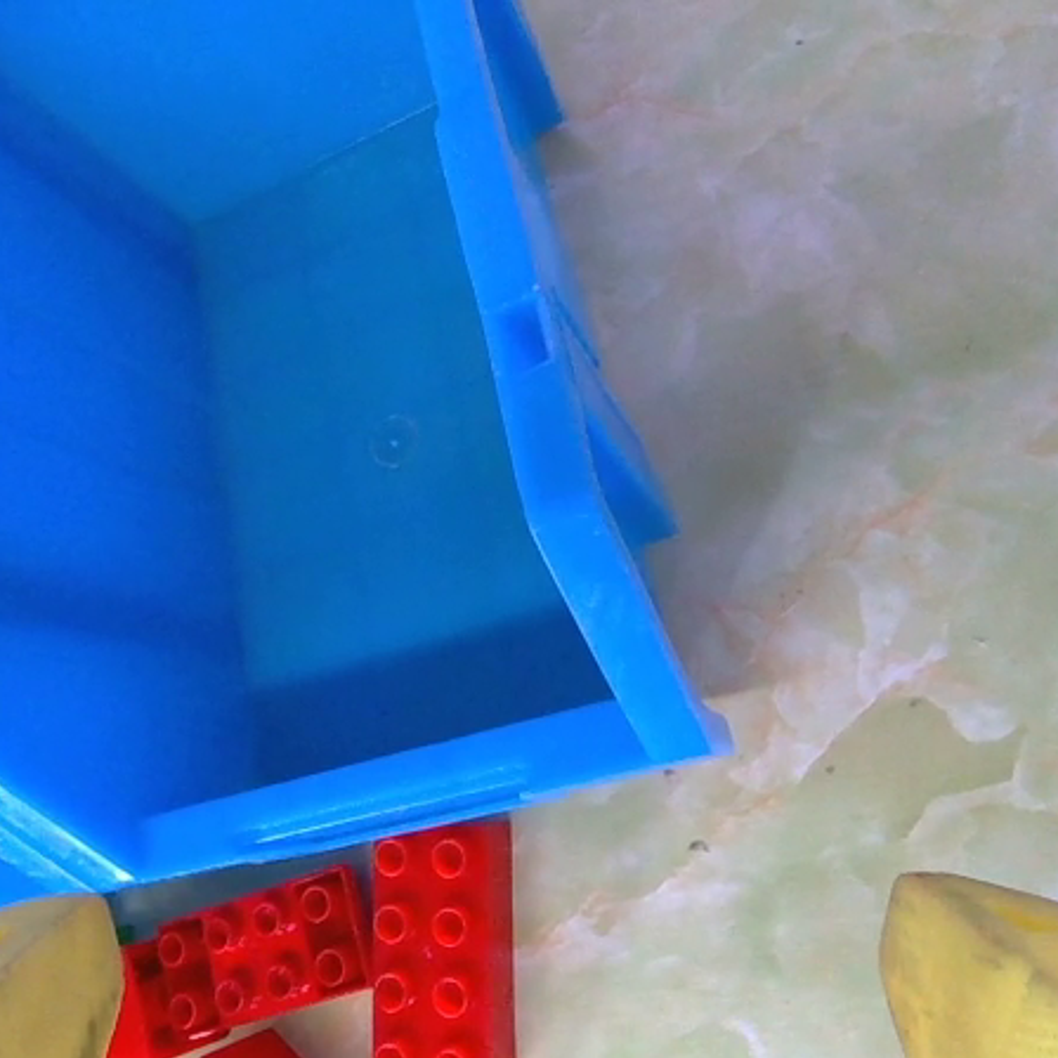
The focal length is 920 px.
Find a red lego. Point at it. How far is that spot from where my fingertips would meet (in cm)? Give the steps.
Where the fingertips would meet: at (498, 928), depth ≈ 9.3 cm
Red lego: at (445, 1009), depth ≈ 22.0 cm
Forward = object depth - fingertip depth = 22.0 - 9.3 = 12.7 cm
Right of the fingertips ≈ -1.0 cm
Down from the fingertips ≈ 6.9 cm
Distance = √(forward² + right² + down²) = √(12.7² + (-1.0)² + 6.9²) = 14.5 cm
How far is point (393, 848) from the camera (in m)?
0.23
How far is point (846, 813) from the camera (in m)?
0.22
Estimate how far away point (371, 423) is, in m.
0.29
